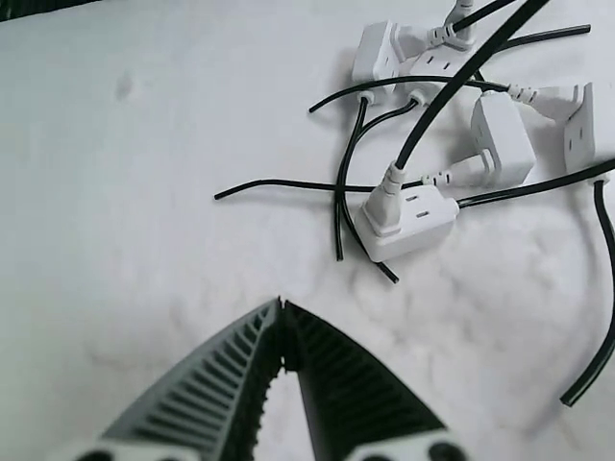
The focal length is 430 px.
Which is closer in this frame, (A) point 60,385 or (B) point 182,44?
(A) point 60,385

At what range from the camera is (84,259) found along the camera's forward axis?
26.5cm

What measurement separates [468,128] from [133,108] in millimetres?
235

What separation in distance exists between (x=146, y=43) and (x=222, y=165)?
0.147 m

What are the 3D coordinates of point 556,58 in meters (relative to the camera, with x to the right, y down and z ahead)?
(0.165, -0.115, 0.289)

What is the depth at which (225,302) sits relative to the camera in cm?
24.0

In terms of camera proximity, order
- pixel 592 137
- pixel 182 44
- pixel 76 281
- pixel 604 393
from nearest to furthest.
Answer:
pixel 604 393 < pixel 592 137 < pixel 76 281 < pixel 182 44

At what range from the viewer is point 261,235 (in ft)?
0.841

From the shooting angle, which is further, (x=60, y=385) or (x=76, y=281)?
(x=76, y=281)

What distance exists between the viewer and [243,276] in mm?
246

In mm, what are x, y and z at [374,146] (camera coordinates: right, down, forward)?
(42, -53, 276)

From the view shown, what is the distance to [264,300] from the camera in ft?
0.781

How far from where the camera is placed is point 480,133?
0.803 feet

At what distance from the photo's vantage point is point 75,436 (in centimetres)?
21.8

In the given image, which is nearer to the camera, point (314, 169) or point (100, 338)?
point (100, 338)

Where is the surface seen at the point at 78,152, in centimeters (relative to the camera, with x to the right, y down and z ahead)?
(-16.1, -5.5, 30.5)

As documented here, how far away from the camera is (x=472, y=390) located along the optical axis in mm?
205

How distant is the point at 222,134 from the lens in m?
0.296

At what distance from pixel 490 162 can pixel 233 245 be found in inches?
5.90

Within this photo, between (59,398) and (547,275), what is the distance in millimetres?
262

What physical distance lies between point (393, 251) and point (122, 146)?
0.661 ft

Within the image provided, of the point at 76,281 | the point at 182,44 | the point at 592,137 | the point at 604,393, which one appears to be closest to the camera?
the point at 604,393

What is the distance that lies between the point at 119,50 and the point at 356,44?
191 millimetres
